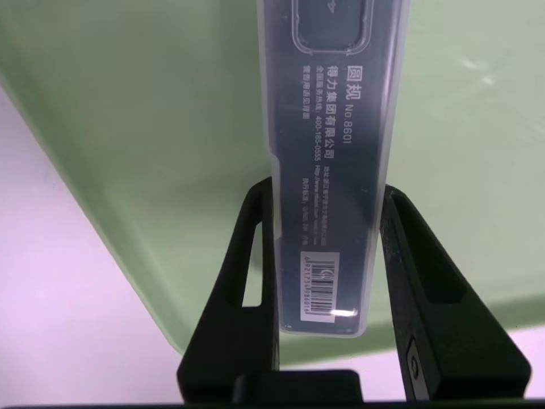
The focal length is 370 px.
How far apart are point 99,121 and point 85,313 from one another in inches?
4.28

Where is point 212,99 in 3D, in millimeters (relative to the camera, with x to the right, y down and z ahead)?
(-21, -38, 133)

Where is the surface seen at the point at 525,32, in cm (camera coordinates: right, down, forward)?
(8.2, -5.6, 11.3)

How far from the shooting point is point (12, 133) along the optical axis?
149mm

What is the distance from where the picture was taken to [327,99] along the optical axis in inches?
4.67

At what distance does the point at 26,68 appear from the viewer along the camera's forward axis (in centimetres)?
13.2

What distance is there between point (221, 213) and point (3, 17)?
0.320 feet

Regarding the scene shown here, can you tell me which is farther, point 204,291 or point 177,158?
point 204,291

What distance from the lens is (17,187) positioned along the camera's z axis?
0.530ft

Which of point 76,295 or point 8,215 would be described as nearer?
point 8,215

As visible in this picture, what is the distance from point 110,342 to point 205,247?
91 millimetres

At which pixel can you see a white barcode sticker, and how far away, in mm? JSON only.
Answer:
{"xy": [320, 285], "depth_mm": 154}

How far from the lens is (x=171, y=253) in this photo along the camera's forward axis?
169 millimetres

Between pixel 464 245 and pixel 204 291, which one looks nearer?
pixel 464 245

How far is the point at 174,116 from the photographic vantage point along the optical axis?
13.7 cm

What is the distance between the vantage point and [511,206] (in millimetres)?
143

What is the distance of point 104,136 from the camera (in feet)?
0.470

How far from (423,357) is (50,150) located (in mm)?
145
